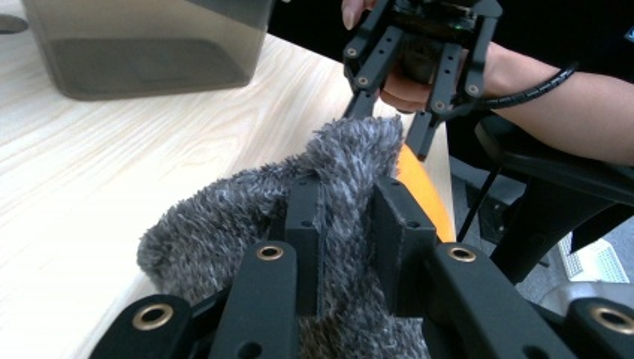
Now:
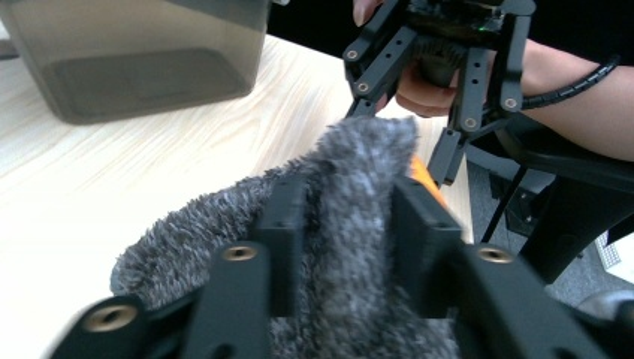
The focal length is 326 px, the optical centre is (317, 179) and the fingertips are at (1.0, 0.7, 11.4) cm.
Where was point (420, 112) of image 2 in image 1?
[404, 108]
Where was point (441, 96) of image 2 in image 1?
[421, 91]
